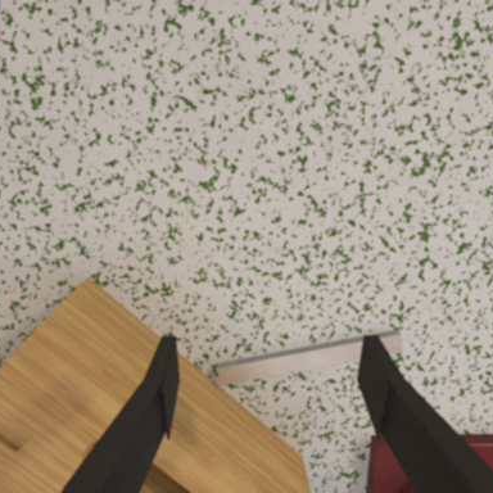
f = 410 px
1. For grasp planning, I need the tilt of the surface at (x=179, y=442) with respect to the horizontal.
1 deg
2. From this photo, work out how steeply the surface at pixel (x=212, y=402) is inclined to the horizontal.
90 deg
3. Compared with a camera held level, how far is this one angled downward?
75 deg
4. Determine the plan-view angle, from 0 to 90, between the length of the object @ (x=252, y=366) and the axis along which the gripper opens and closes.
11 deg
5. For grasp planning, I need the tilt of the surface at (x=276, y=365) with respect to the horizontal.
1 deg
